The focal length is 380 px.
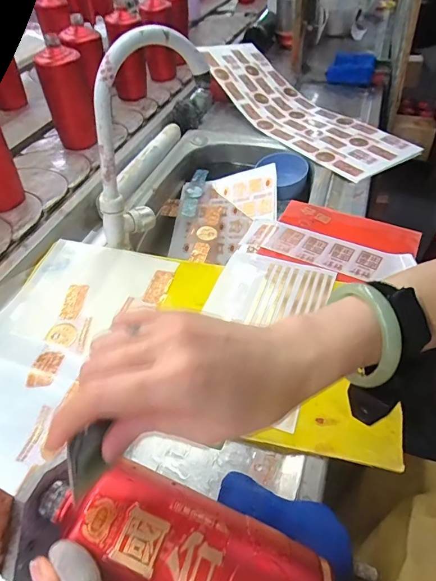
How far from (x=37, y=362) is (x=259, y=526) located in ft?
1.068

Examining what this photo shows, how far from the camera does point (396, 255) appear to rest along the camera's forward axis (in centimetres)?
57.4

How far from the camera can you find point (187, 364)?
190mm

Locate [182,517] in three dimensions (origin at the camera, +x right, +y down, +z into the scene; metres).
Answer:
(-0.023, 0.144, 0.243)

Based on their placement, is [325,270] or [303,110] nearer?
[325,270]

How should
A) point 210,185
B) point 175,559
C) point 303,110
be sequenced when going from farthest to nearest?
point 303,110 → point 210,185 → point 175,559

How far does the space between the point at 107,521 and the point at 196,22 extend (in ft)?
5.537

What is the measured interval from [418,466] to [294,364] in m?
0.361

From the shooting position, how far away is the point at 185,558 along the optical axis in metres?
0.228

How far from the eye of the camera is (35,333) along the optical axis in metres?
0.504

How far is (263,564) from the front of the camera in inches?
9.56

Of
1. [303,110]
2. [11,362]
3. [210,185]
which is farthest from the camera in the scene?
[303,110]

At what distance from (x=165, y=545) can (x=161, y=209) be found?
0.652 metres

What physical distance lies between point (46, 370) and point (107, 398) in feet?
1.013

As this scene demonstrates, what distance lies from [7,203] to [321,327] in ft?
2.030

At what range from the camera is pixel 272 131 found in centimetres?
89.4

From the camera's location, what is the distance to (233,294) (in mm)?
539

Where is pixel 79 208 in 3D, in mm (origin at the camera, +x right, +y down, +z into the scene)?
(-239, -141, 661)

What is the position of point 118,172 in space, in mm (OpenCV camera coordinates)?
(-193, -229, 745)

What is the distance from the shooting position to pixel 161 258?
1.927 feet

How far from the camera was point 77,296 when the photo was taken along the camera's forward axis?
54.8cm

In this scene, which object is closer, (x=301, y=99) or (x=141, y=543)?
(x=141, y=543)

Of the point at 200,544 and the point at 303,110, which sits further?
the point at 303,110
